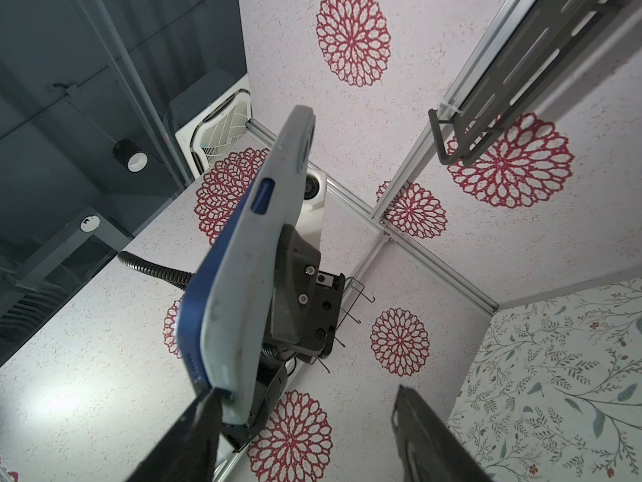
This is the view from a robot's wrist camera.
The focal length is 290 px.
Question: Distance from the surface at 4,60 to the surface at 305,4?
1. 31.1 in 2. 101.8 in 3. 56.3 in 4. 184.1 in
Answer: 2.

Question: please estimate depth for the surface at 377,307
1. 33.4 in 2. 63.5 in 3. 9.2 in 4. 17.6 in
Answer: 1.

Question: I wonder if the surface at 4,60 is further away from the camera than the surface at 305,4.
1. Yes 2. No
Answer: 1.

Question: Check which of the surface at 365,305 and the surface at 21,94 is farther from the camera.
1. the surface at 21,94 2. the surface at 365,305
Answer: 1.

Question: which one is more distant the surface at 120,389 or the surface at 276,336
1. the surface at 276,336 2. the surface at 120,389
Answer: 2.

